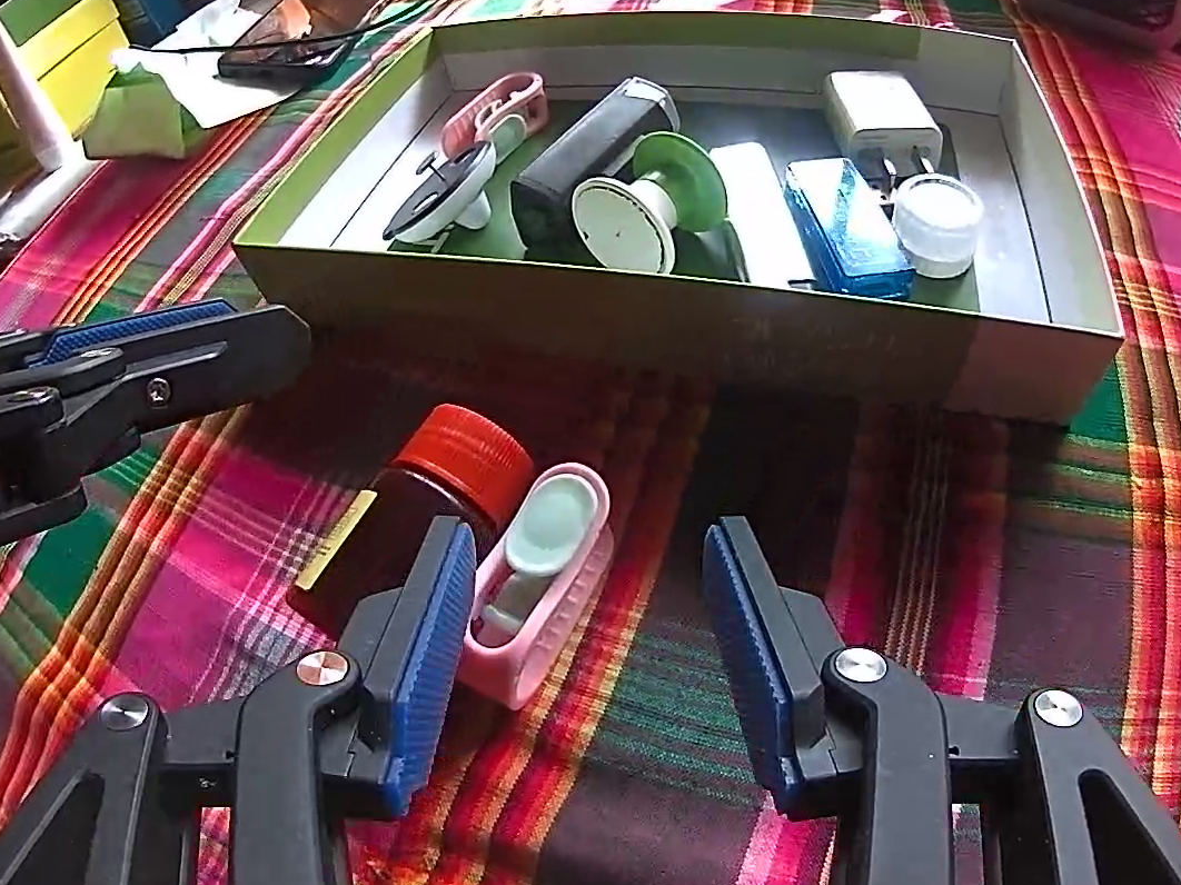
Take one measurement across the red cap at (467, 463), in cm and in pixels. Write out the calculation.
Physical size ≈ 1.7 cm
Edge pixels: (451, 490), (493, 422)
Apparent size = √((493 - 451)² + (490 - 422)²) = 80 px
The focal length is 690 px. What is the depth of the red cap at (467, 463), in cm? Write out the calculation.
Depth = focal length · physical size / apparent size = 690 · 1.7 / 80 = 14.7 cm
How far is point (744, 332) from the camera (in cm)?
15.3
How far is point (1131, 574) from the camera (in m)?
0.115
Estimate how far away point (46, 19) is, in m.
0.387
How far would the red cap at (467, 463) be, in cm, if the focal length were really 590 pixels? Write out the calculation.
Depth = focal length · physical size / apparent size = 590 · 1.7 / 80 = 12.5 cm
